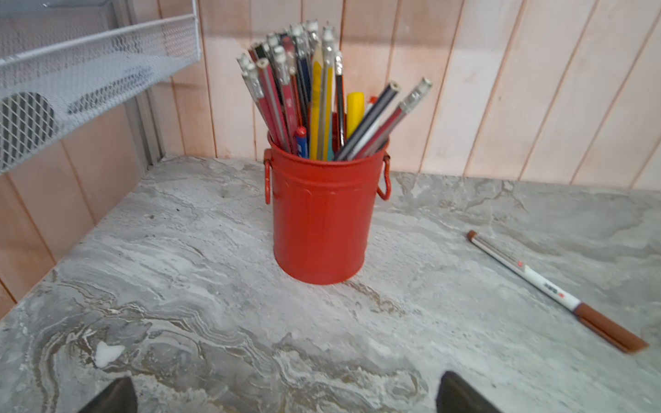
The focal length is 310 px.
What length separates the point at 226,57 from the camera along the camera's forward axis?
414 mm

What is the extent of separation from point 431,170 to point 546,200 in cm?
14.0

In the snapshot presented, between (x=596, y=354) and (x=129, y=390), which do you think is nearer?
(x=129, y=390)

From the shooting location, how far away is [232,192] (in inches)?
14.71

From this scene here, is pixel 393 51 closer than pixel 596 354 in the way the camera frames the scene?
No

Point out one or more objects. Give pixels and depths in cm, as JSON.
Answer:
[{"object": "red cup", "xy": [321, 217], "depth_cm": 23.5}]

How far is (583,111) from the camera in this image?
0.452 metres

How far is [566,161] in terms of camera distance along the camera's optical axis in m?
0.485

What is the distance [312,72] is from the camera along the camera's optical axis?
0.194 meters

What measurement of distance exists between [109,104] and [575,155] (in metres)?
0.568

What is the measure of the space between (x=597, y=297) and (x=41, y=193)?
542 mm

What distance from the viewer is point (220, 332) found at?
22.5 cm

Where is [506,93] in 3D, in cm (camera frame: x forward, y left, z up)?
(44.1, -22.2, 13.6)

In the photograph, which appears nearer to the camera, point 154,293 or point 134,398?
point 134,398

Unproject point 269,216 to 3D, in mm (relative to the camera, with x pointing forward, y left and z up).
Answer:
(343, 71, -11)

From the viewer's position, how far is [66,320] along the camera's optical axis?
0.214 meters

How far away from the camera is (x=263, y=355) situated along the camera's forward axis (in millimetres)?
217

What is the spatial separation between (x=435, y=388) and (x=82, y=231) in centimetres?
41.0
